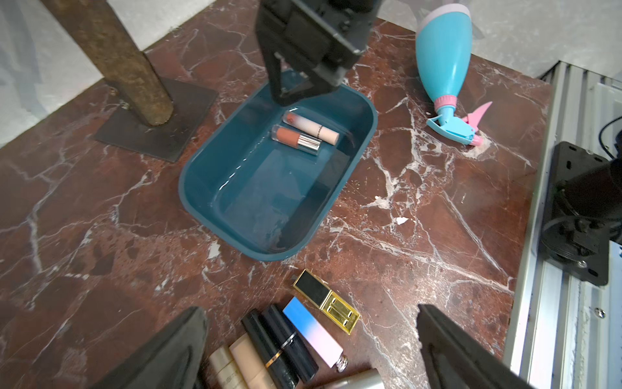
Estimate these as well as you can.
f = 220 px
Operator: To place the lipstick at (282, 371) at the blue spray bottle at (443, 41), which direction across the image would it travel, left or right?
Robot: right
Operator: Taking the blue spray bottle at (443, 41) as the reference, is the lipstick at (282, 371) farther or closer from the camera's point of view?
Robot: closer
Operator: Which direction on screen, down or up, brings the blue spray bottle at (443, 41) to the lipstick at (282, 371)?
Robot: down
